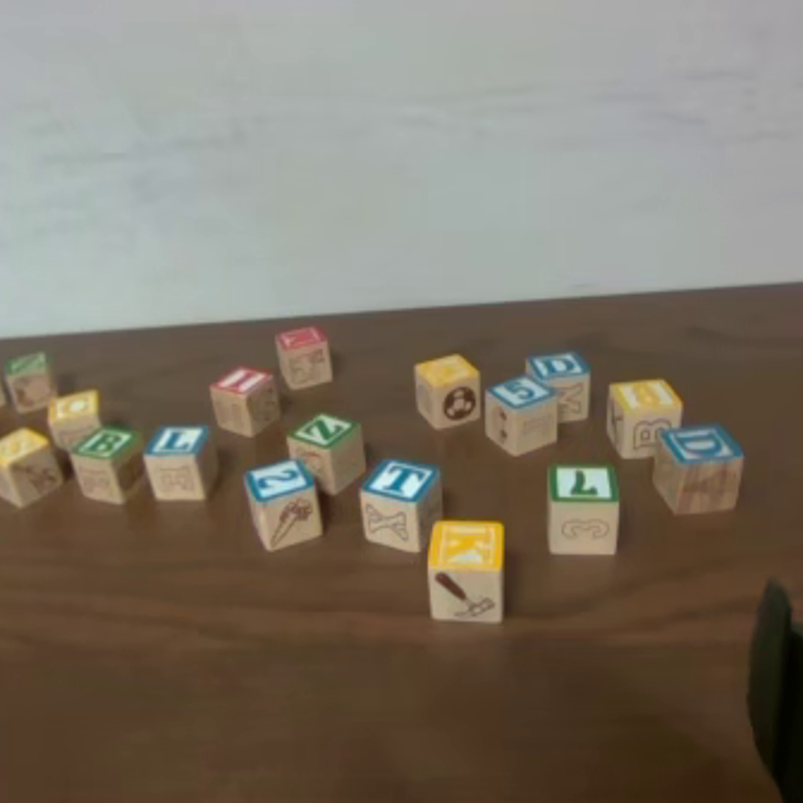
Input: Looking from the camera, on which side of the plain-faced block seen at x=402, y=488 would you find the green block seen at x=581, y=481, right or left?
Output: Right.
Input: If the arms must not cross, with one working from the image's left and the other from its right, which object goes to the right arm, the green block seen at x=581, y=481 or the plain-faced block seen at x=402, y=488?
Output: The green block.
